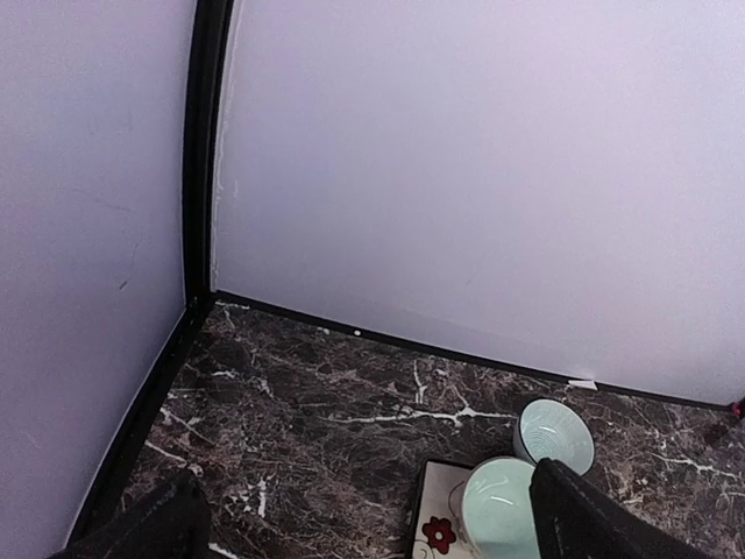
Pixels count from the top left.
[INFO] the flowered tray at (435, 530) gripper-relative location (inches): right by 2.7, down by 10.8 and forward by 5.7
